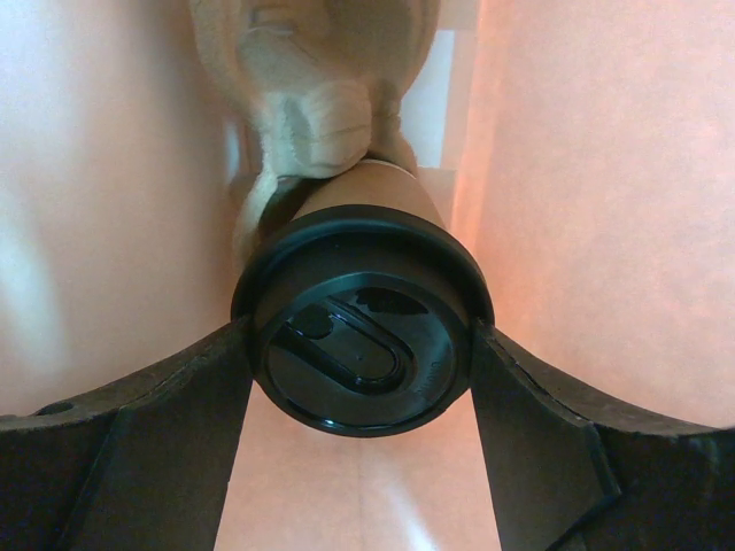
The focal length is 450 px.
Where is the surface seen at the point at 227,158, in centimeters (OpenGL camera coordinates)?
(-7.3, 5.6, -22.1)

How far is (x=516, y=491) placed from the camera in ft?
0.314

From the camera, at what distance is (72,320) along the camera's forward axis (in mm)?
206

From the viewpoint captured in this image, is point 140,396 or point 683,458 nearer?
point 683,458

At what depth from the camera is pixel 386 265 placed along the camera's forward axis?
124 mm

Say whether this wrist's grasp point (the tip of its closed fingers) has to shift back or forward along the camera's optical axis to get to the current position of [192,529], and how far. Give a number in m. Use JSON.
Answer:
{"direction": "back", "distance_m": 0.051}

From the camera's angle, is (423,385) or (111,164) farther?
(111,164)

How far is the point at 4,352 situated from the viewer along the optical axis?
19.3cm

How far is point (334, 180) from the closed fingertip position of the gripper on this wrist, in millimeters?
66

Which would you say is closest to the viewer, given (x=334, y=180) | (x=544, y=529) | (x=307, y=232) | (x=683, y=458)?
(x=683, y=458)

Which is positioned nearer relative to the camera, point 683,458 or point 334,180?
point 683,458

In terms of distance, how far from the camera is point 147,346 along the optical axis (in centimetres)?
23.7

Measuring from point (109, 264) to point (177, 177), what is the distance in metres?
0.051

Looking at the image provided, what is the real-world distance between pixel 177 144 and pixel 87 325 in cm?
9.6

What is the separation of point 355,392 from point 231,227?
5.15 inches

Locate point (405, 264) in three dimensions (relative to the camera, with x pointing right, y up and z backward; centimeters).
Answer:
(0.8, 0.2, -12.7)

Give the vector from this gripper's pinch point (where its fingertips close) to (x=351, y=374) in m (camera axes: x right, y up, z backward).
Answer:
(-0.003, -0.015, 0.003)

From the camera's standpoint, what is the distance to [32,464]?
5.4 cm

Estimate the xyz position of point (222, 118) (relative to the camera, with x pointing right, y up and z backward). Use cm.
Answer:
(-7.2, 7.3, -21.1)

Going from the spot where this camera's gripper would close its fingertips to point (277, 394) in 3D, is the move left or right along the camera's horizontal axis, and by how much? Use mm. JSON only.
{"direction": "left", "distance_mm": 27}

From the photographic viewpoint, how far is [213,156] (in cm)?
21.7

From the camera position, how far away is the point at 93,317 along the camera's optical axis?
0.212 m

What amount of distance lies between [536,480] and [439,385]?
6.2cm

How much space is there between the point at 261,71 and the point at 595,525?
17.9cm

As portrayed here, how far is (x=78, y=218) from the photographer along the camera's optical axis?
19.0 centimetres

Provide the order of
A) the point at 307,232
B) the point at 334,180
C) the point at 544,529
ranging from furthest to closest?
the point at 334,180, the point at 307,232, the point at 544,529
